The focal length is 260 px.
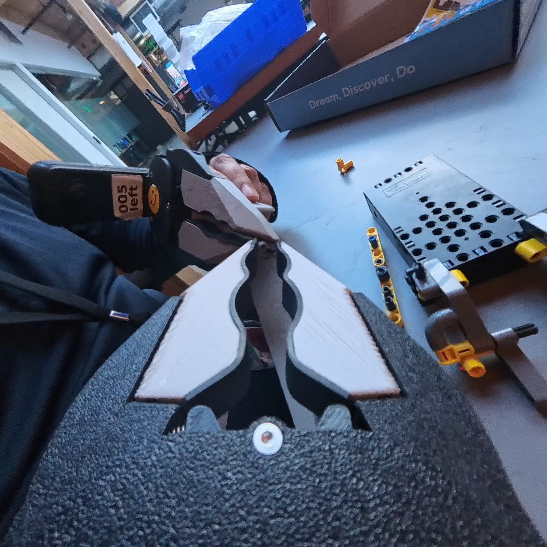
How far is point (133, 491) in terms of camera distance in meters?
0.044

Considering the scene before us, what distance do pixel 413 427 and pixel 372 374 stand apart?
0.014 metres

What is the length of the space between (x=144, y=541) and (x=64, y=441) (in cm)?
2.9

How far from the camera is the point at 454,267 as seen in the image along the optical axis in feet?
0.464

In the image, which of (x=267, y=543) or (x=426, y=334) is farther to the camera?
(x=426, y=334)

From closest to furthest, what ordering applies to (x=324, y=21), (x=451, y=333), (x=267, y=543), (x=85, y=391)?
(x=267, y=543)
(x=85, y=391)
(x=451, y=333)
(x=324, y=21)

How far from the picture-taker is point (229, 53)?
57.5 cm

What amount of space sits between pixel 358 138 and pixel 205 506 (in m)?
0.376

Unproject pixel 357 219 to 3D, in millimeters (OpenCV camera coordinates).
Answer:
(78, -51, 242)

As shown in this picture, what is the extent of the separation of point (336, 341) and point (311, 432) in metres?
0.030

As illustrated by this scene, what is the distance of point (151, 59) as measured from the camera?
4.736 m

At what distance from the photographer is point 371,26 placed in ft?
1.531

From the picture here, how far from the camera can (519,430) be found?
0.363 feet

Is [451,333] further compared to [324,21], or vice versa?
[324,21]

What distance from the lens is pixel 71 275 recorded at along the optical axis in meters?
0.260

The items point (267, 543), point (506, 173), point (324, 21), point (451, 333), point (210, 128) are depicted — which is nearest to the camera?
point (267, 543)

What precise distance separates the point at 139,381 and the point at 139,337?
16 millimetres

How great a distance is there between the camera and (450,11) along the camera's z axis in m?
0.383

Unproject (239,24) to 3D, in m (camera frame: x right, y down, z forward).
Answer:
(-0.072, -0.533, 0.553)

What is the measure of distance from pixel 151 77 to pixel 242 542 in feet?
19.671

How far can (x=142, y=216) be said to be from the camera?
0.249 metres

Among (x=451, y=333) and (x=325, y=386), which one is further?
(x=451, y=333)

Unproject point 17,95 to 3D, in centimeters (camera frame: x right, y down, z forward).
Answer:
(-327.9, -228.7, 328.8)
